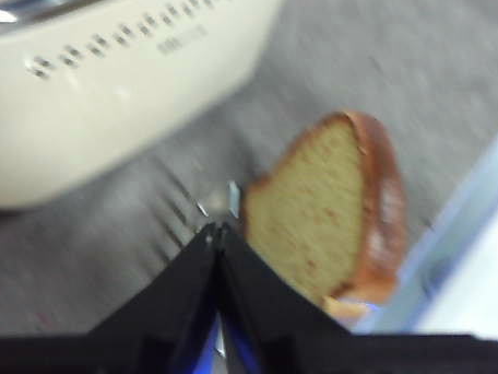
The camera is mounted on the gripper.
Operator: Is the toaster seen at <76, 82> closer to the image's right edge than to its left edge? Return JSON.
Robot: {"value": "no"}
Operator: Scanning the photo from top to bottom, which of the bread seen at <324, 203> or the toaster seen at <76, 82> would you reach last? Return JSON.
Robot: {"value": "the bread"}
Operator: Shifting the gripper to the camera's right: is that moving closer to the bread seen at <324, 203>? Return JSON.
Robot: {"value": "yes"}
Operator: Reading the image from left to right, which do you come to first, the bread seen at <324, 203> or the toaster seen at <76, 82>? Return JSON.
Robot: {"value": "the toaster"}
